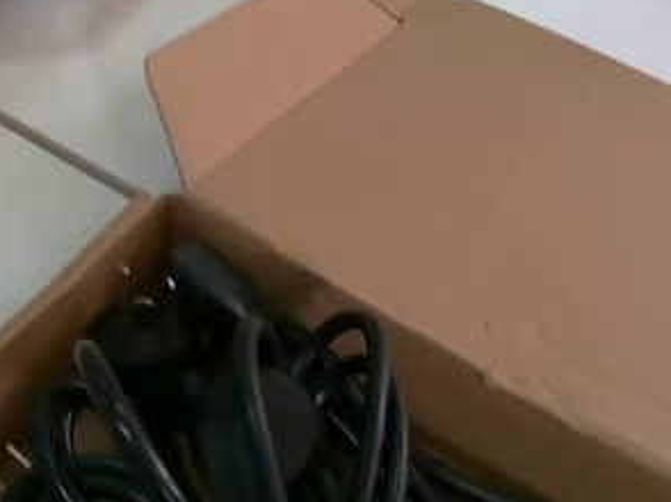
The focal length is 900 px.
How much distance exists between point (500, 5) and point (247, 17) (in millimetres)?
156

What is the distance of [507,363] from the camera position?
0.28 meters

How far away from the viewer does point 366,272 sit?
0.977 feet

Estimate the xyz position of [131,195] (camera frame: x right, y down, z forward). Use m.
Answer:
(-0.084, -0.023, 0.363)

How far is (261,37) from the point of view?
36.1cm

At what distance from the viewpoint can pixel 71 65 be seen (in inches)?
15.80

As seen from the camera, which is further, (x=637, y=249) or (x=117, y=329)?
(x=637, y=249)

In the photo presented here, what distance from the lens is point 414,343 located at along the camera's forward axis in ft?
0.94

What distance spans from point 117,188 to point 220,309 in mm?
97

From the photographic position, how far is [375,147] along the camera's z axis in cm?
34.9

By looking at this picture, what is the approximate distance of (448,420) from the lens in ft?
0.97

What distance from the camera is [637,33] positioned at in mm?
457

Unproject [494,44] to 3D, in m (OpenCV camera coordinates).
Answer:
(0.074, -0.097, 0.425)

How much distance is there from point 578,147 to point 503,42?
78 mm

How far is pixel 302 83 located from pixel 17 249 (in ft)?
0.43

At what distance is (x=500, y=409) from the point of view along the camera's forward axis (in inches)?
11.08

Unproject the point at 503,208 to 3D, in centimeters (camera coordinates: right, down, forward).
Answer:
(6.2, -1.6, 33.8)

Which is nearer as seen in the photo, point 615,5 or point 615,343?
point 615,343

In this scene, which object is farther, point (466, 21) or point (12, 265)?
point (466, 21)

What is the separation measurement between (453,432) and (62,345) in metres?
0.13

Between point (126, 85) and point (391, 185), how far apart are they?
0.461 feet

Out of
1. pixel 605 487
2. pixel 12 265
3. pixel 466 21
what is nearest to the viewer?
pixel 605 487

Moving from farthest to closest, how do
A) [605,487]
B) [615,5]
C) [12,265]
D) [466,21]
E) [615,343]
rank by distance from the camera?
[615,5]
[466,21]
[12,265]
[615,343]
[605,487]
